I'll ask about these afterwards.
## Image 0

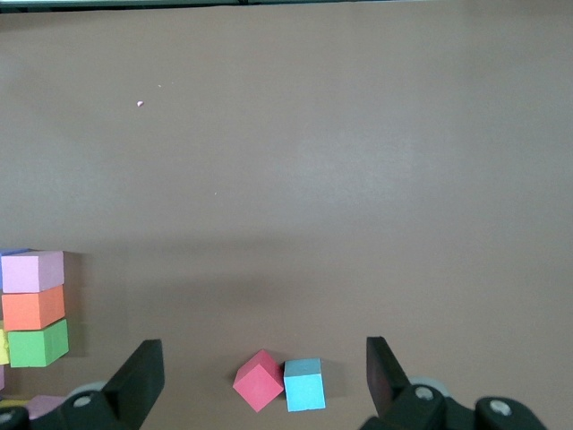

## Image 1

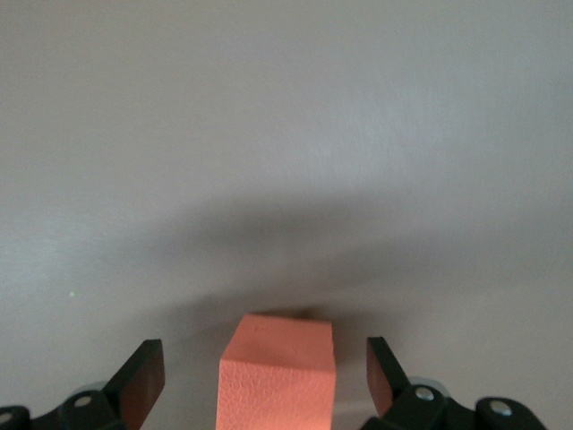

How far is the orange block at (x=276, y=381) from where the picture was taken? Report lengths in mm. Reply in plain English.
I'd say 176 millimeters.
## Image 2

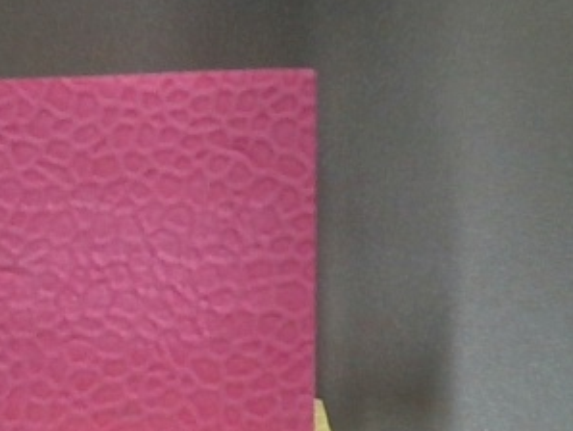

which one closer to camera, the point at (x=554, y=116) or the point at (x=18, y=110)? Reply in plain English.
Closer: the point at (x=18, y=110)
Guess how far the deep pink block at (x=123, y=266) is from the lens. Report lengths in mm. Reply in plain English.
The depth is 106 millimeters.
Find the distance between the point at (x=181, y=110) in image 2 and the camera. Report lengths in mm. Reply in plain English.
Approximately 107 millimeters.
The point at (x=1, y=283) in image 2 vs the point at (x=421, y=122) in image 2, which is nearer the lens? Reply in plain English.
The point at (x=1, y=283) in image 2 is closer.
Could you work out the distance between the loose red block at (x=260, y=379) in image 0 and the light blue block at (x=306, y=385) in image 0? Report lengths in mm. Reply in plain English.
Looks like 75 millimeters.
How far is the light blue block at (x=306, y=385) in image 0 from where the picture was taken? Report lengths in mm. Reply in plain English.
Looks like 560 millimeters.
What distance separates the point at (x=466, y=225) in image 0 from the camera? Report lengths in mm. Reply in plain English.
It's about 590 millimeters away.
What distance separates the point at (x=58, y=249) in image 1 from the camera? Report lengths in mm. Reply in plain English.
Close to 238 millimeters.
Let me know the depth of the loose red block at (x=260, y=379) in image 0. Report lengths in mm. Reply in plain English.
558 millimeters.
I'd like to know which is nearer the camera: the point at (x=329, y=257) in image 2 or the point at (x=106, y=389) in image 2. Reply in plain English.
The point at (x=106, y=389) in image 2 is nearer the lens.
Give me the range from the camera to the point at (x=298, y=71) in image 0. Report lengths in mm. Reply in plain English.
The point at (x=298, y=71) in image 0 sits about 584 millimeters away.
